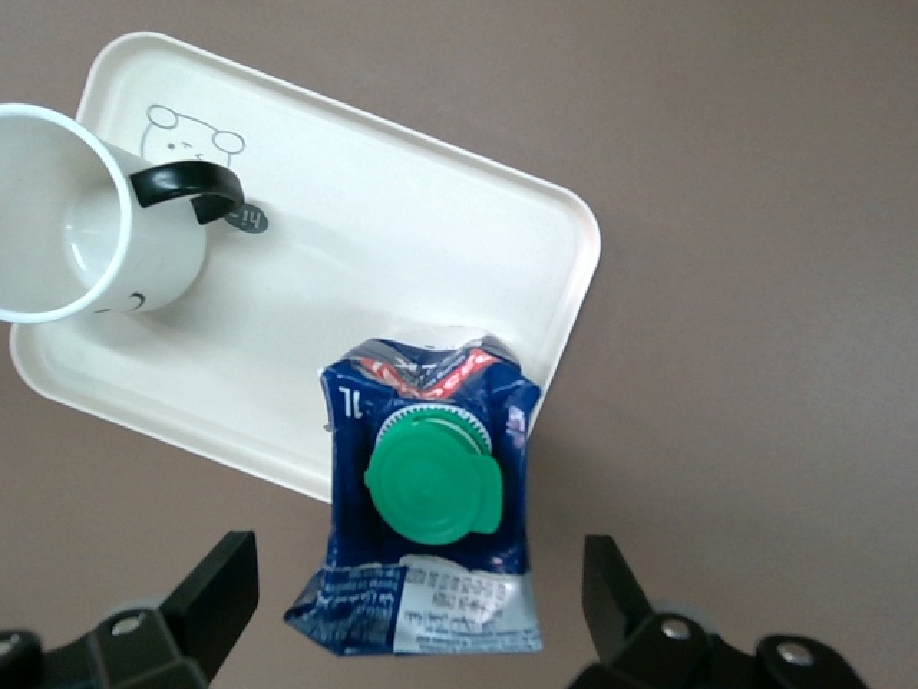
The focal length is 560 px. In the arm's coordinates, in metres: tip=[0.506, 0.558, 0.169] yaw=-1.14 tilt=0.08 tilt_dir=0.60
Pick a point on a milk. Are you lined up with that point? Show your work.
Milk: pixel (431, 481)
Where the gripper would land: (426, 548)
Error right in the image ≈ 0.004 m
Error up in the image ≈ 0.029 m
Image right, in the arm's axes = (cos(yaw), sin(yaw)) = (cos(-1.14), sin(-1.14)) = (0.418, -0.909)
Image up, in the arm's axes = (-sin(yaw), cos(yaw)) = (0.909, 0.418)
Move = error right × image right + error up × image up = 0.004 × (0.418, -0.909) + 0.029 × (0.909, 0.418) = (0.028, 0.008) m
Target = tip + move = (0.506, 0.558) + (0.028, 0.008) = (0.534, 0.566) m
Length of the move = √(0.028² + 0.008²) = 0.029 m
Lined up (within 0.02 m)? 0.029 ≥ 0.02, so no
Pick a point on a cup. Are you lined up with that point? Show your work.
Cup: pixel (72, 216)
Where the gripper would land: (426, 548)
Error right in the image ≈ -0.218 m
Error up in the image ≈ 0.133 m
Image right, in the arm's axes = (cos(yaw), sin(yaw)) = (cos(-1.14), sin(-1.14)) = (0.418, -0.909)
Image up, in the arm's axes = (-sin(yaw), cos(yaw)) = (0.909, 0.418)
Move = error right × image right + error up × image up = -0.218 × (0.418, -0.909) + 0.133 × (0.909, 0.418) = (0.030, 0.254) m
Target = tip + move = (0.506, 0.558) + (0.030, 0.254) = (0.536, 0.812) m
Length of the move = √(0.030² + 0.254²) = 0.256 m
Lined up (within 0.02 m)? 0.256 ≥ 0.02, so no
